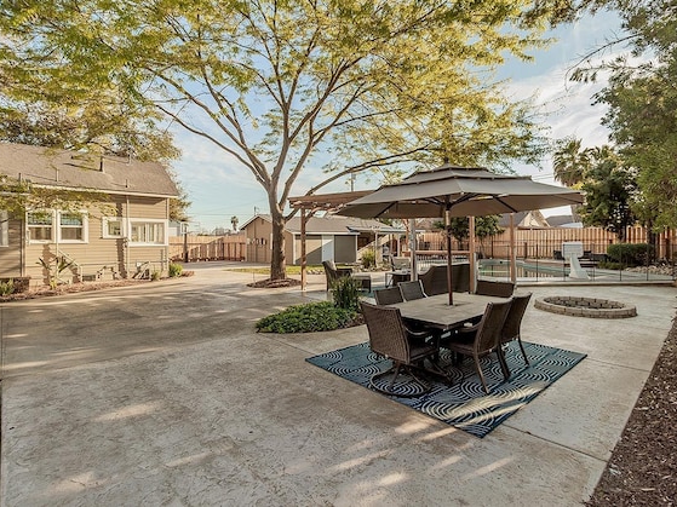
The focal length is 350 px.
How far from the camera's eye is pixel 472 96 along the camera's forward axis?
364 inches

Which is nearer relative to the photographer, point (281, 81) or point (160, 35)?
point (160, 35)

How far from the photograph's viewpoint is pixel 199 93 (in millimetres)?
10441

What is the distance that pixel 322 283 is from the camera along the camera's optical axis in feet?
42.5

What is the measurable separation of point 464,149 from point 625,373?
7.26 meters

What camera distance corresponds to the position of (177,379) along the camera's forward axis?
3971 millimetres

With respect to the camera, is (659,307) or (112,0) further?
(659,307)

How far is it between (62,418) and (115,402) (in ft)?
1.35

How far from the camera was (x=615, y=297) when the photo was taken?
8.52 m

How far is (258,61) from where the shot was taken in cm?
978

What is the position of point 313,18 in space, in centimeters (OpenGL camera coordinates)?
(-57, 530, -792)

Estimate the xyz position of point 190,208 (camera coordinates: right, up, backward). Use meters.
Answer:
(-11.81, 3.59, -28.11)

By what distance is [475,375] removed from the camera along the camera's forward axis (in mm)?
3994

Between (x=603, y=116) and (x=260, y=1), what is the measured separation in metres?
7.94

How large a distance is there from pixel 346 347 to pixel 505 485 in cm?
303

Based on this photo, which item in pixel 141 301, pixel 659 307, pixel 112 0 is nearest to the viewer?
pixel 112 0

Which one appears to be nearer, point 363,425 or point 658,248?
point 363,425

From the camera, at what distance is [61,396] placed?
3540 millimetres

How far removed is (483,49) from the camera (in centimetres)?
789

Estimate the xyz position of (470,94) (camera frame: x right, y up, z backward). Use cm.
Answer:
(349, 418, -927)

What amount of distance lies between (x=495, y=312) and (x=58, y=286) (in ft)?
43.8

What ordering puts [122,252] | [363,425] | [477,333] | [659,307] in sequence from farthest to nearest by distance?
[122,252]
[659,307]
[477,333]
[363,425]

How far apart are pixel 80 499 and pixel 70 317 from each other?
672 centimetres
